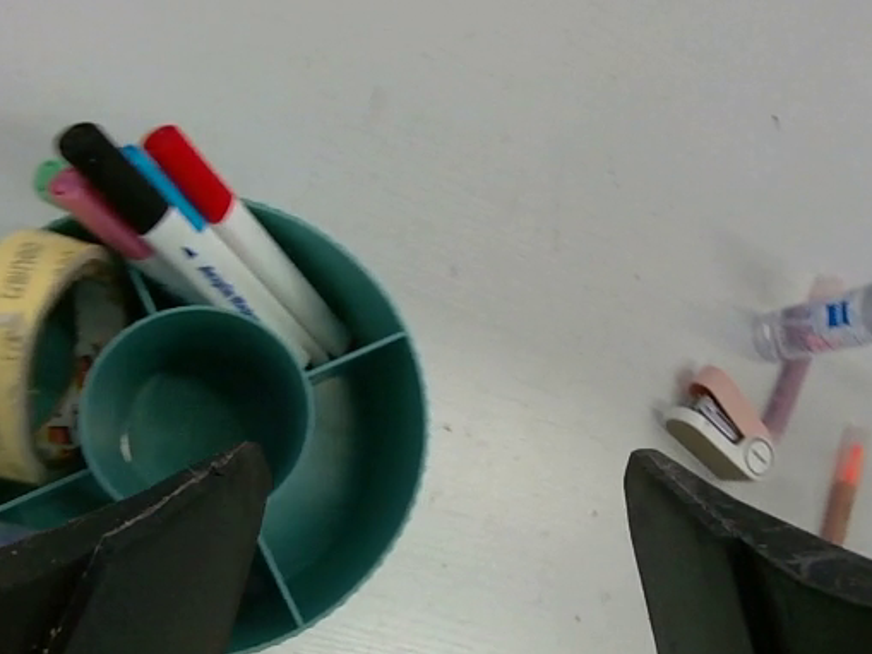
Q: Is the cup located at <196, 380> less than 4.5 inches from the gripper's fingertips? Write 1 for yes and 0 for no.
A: 0
